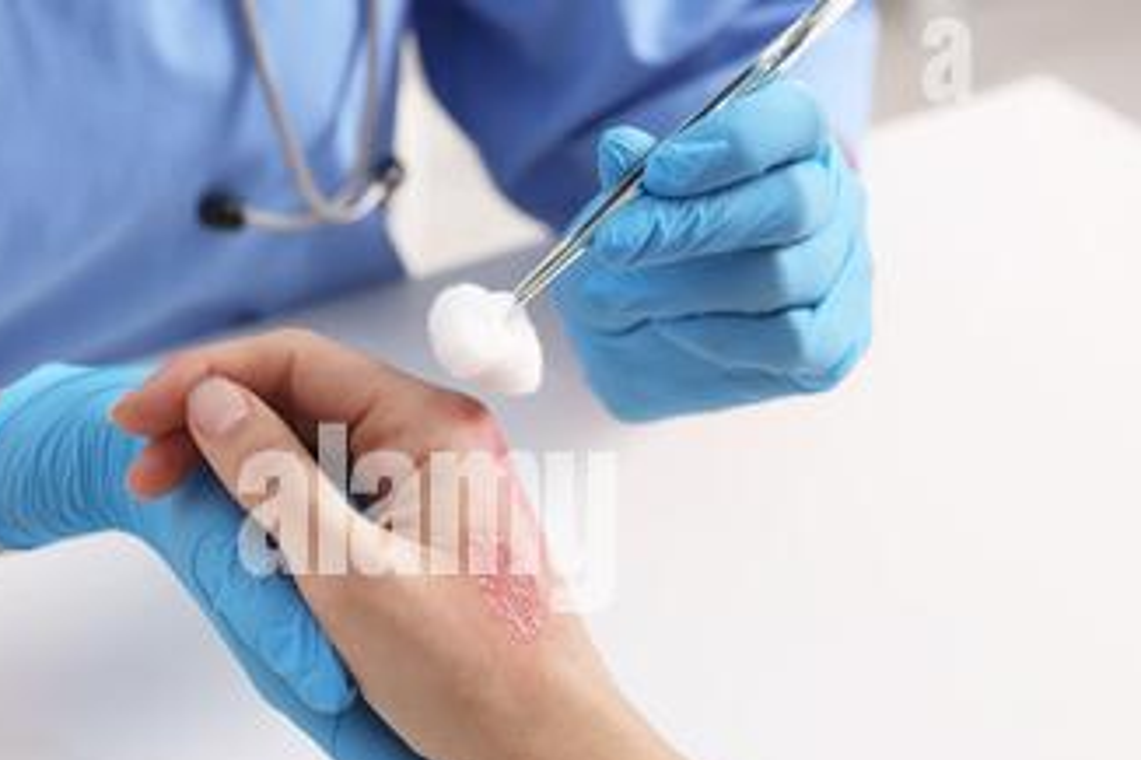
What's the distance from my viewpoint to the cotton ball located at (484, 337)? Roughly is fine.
68 centimeters
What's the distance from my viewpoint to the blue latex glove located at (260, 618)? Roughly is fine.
70 centimeters
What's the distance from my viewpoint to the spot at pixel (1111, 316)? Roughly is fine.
90 centimeters
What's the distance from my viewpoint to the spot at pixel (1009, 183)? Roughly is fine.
97 centimeters
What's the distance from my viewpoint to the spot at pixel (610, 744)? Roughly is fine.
69 centimeters
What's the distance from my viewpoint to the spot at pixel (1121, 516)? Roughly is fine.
82 centimeters
